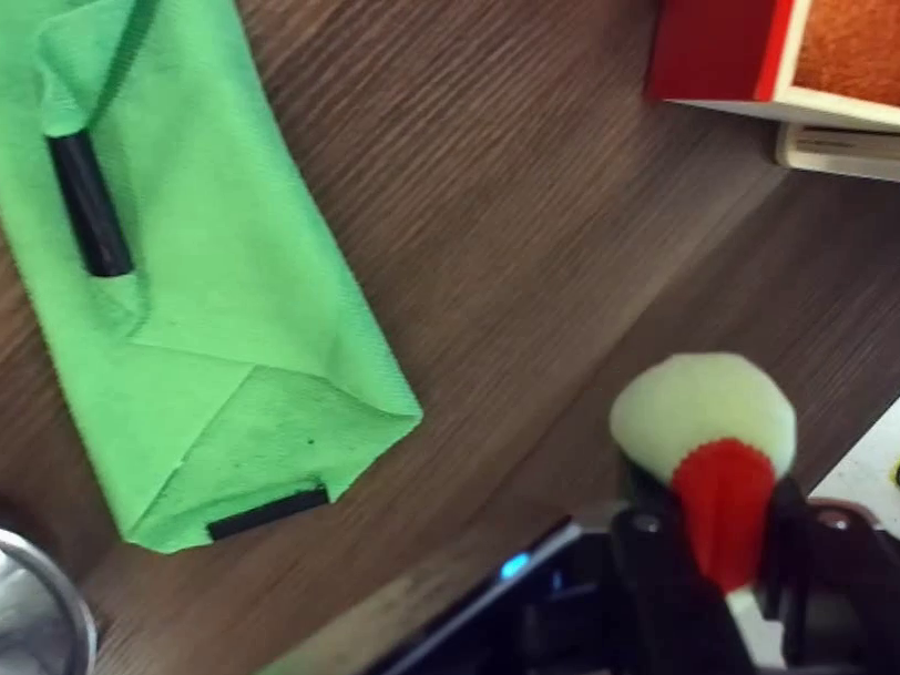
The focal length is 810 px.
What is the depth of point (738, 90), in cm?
28.2
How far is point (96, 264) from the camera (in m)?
0.269
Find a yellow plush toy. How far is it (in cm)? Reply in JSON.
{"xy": [705, 407], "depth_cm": 15.6}
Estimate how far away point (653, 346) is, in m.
0.387
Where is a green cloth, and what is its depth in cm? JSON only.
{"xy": [190, 300], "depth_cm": 29.2}
